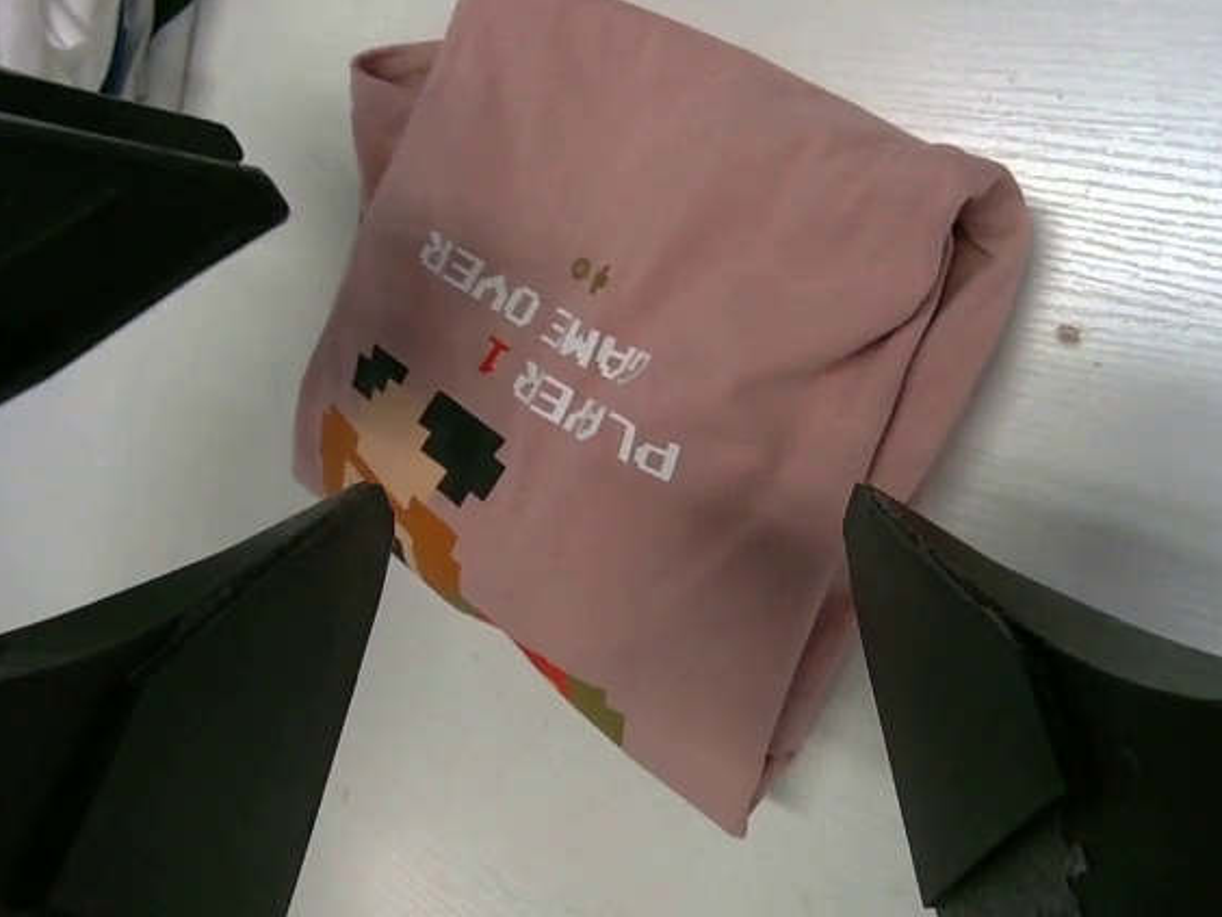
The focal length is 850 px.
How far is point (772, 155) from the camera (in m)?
0.249
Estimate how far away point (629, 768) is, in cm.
31.9
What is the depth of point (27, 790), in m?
0.063
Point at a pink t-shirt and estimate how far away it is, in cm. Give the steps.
Pixel: (674, 289)
Edge pixels: (477, 617), (749, 52)
Span in the image = sqrt((749 - 477)^2 + (617 - 52)^2) = 627 px
Real span ≈ 20.0 cm
Distance from the camera = focal length * real span / span in the image = 850 * 20.0 / 627 = 27.1 cm
